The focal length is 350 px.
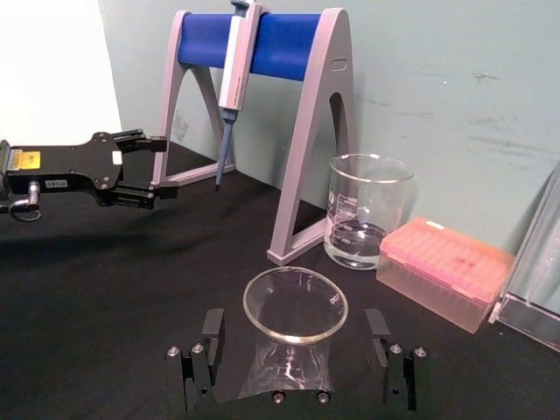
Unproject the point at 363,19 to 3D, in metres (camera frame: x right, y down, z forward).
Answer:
(0.103, -0.228, 0.409)

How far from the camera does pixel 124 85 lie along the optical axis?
924 millimetres

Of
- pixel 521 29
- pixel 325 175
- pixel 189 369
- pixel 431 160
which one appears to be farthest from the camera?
pixel 325 175

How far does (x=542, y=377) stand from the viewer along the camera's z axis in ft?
0.94

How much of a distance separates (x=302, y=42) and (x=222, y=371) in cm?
33.1

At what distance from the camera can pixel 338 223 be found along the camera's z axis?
398 mm

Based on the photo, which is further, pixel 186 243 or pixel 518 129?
pixel 186 243

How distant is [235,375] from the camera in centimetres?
27.7

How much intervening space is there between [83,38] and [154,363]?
0.92m

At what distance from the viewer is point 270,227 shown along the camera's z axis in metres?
0.49

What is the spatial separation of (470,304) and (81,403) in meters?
0.34

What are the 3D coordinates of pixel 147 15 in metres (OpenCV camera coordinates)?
(-0.282, -0.423, 0.740)

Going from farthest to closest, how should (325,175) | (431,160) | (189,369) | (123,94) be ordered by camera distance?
(123,94), (325,175), (431,160), (189,369)

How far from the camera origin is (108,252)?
0.42 m

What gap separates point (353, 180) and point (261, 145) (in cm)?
28.8

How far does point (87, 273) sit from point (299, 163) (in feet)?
0.88

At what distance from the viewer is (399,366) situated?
13.0cm

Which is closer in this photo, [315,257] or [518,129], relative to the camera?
[518,129]

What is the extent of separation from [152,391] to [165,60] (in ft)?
2.26

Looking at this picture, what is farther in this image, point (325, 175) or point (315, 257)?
point (325, 175)

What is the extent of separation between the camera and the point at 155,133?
2.922ft

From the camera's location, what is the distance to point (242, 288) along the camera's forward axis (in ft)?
1.23

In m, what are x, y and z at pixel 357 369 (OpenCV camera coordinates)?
(0.067, 0.134, 0.289)
